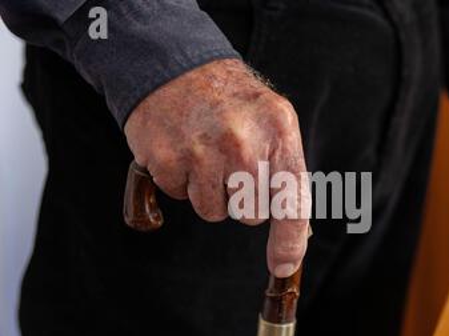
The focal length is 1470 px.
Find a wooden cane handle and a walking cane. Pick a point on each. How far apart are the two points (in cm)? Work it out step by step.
Wooden cane handle: at (153, 219), depth: about 86.8 cm
Walking cane: at (272, 303), depth: about 88.0 cm
Offset across the image: about 8.6 cm
Depth offset = 88.0 - 86.8 = 1.2 cm
Total distance = sqrt(offset across the image^2 + depth offset^2) = sqrt(8.6^2 + 1.2^2) = 8.7 cm
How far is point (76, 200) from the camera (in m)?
1.015
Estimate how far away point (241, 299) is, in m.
1.048
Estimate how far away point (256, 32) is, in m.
0.972
